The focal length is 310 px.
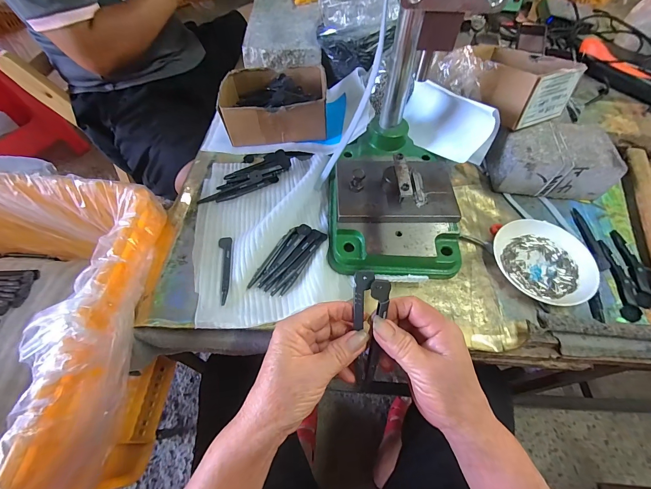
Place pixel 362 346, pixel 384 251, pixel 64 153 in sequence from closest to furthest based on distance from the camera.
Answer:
pixel 362 346 → pixel 384 251 → pixel 64 153

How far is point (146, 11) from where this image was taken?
22.25 inches

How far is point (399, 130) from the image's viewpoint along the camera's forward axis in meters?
0.448

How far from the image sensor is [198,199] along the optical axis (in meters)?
0.441

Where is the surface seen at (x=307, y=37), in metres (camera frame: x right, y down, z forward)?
(-0.031, -0.368, 0.544)

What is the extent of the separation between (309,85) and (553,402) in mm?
873

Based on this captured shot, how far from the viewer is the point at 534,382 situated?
1.598 feet

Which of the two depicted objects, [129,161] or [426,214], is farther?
[129,161]

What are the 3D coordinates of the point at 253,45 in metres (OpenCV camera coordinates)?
(-0.126, -0.346, 0.532)

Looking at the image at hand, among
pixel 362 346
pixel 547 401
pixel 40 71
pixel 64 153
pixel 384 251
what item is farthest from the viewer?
pixel 64 153

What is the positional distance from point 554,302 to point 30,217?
2.274 feet

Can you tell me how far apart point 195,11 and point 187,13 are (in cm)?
9.8

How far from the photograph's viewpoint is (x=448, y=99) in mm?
456

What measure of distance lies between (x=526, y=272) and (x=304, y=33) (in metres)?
0.531

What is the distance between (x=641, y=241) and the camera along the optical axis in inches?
16.04

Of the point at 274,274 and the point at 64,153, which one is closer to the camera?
the point at 274,274

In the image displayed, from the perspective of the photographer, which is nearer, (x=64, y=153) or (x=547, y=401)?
(x=547, y=401)

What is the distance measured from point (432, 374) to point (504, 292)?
0.658 feet

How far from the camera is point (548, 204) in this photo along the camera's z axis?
17.63 inches

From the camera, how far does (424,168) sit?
41.6cm

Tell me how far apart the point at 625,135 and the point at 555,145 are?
0.167m

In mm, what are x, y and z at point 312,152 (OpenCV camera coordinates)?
(-20, -145, 482)

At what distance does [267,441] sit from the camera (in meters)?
0.216
